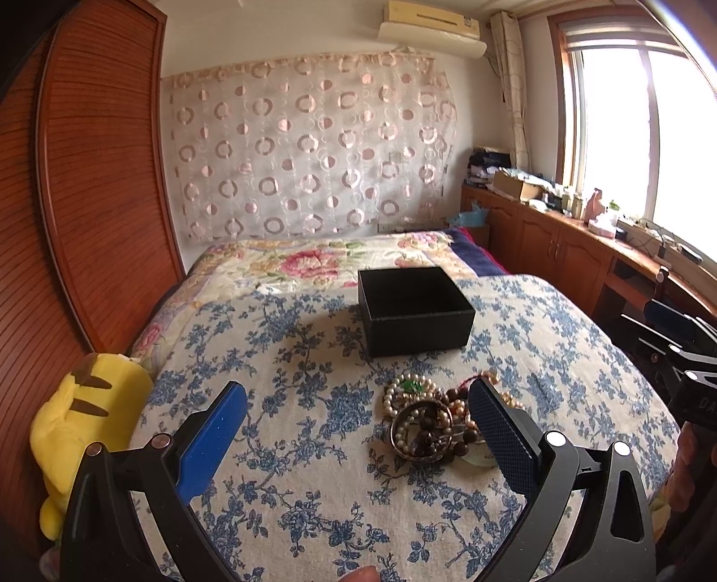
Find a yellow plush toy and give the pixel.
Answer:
(85, 417)

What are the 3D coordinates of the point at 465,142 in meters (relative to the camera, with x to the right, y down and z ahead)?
(0.912, -1.380, 1.925)

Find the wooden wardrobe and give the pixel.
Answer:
(90, 179)

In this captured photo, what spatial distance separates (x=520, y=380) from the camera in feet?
0.92

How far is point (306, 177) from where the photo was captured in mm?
1919

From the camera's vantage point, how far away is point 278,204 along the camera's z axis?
1984mm

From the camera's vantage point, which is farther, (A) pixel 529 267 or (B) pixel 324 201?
(B) pixel 324 201

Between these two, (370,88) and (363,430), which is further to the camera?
(370,88)

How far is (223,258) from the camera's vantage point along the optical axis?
123.4 cm

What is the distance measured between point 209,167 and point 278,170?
0.56 meters

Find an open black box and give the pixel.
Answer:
(415, 309)

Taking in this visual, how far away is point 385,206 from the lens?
213.9 cm

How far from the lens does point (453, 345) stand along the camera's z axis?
1.081 ft

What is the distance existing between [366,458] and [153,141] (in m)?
1.39

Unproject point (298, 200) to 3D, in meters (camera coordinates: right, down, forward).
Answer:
(-0.464, -0.810, 1.999)

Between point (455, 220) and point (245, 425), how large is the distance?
6.545ft

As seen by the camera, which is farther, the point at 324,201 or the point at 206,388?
the point at 324,201

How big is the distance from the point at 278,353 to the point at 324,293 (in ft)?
0.50

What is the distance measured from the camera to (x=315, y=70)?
1.47 meters

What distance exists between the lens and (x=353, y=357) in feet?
1.08
